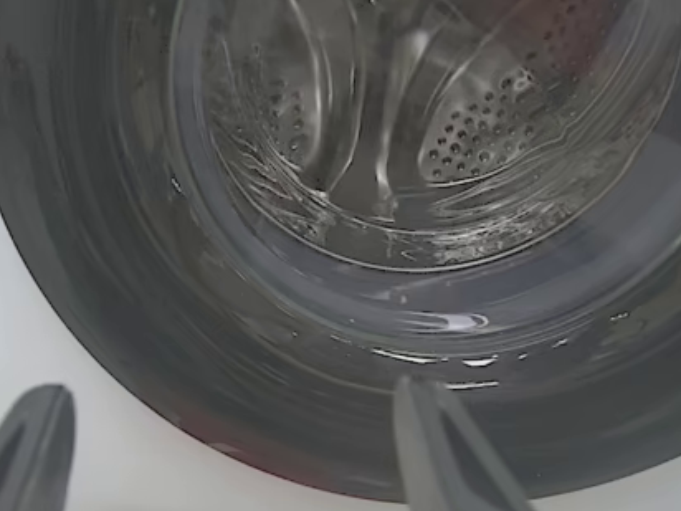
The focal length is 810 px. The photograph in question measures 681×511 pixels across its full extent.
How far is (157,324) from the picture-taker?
1.537 feet

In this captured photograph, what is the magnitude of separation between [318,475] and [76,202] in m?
0.223

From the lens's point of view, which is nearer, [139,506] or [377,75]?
[377,75]

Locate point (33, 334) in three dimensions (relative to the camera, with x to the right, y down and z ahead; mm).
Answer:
(-200, 51, 511)

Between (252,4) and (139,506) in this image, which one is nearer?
(252,4)

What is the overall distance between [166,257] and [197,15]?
13.2cm

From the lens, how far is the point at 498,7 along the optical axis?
0.461 metres

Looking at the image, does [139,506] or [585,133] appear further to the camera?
[139,506]

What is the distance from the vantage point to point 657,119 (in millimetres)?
479

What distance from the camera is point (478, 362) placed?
1.659 feet

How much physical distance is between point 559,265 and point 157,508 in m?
0.334

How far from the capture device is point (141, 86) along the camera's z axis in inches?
17.18

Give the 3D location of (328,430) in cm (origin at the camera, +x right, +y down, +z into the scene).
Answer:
(-0.8, 10.8, 49.3)

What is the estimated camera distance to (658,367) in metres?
0.478

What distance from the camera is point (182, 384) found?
0.482 meters

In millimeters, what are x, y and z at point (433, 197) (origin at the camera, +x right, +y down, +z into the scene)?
(57, -35, 518)

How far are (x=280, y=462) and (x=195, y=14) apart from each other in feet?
0.885

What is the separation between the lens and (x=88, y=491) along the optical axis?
57.3 centimetres

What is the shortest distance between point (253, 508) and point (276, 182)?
0.244m

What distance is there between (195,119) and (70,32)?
90 mm

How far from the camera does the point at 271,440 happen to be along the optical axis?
19.50 inches
